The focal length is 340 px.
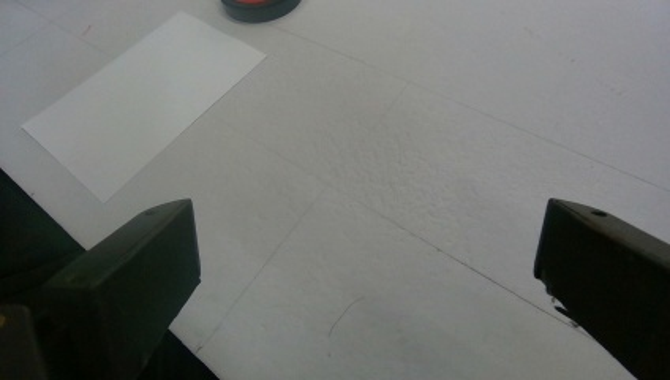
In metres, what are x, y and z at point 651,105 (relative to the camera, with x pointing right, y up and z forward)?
(0.187, 0.049, 0.201)

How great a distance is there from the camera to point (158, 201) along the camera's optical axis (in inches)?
8.02

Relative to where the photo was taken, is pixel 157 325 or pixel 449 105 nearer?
pixel 157 325

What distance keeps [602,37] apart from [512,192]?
0.469 feet

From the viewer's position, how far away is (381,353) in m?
0.154

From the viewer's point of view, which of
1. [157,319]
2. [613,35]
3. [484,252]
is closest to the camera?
[157,319]

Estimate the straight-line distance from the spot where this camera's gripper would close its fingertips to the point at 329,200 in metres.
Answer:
0.081

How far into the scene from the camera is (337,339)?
0.519 ft

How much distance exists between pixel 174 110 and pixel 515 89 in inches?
8.93

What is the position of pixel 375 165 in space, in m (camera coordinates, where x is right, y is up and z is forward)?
(0.024, 0.014, 0.200)

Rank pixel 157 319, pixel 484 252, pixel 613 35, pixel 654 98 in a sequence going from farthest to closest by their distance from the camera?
1. pixel 613 35
2. pixel 654 98
3. pixel 484 252
4. pixel 157 319

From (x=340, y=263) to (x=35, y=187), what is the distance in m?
0.201

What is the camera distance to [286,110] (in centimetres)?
22.7

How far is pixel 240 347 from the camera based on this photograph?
16.1 cm

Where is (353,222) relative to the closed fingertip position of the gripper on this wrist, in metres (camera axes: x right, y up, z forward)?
(0.001, -0.011, 0.073)

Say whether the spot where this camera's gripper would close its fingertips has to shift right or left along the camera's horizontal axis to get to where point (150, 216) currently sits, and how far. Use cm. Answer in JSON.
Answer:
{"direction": "left", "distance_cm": 5.4}

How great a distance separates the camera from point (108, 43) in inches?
10.96

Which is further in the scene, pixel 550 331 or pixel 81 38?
pixel 81 38

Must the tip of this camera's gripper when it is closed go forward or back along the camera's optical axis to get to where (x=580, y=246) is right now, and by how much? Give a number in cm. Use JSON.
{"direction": "back", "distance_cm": 3.7}

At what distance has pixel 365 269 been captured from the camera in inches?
6.79

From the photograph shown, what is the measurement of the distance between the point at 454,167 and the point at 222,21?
0.218 meters

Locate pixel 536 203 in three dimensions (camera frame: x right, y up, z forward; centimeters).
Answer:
(10.6, -0.7, 18.0)

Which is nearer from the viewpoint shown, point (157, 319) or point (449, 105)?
point (157, 319)

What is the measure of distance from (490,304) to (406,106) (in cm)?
12.5

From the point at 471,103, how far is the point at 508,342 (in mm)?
138

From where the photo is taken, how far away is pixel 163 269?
0.078 metres

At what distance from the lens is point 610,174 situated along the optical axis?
183 mm
